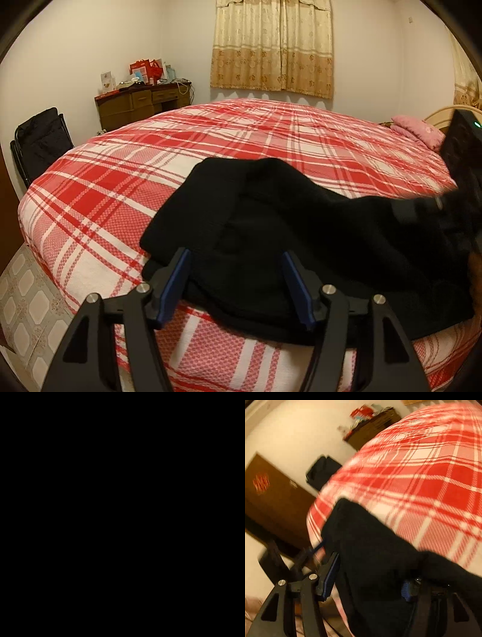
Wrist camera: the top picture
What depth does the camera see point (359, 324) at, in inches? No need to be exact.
Approximately 2in
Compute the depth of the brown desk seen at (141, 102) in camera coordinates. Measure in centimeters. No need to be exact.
Approximately 143cm
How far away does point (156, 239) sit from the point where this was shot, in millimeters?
Approximately 123mm
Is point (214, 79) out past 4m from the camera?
Nope
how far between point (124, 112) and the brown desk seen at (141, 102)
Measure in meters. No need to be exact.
Approximately 0.20m
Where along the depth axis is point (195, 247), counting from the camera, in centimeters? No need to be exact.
Approximately 12cm
